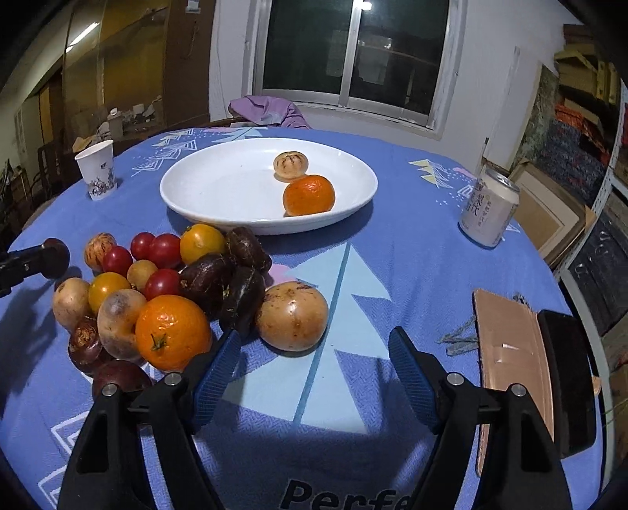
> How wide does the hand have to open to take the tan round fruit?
3.8 centimetres
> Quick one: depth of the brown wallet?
14.1 centimetres
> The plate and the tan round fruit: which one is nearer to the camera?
the tan round fruit
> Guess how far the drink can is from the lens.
22.8 centimetres
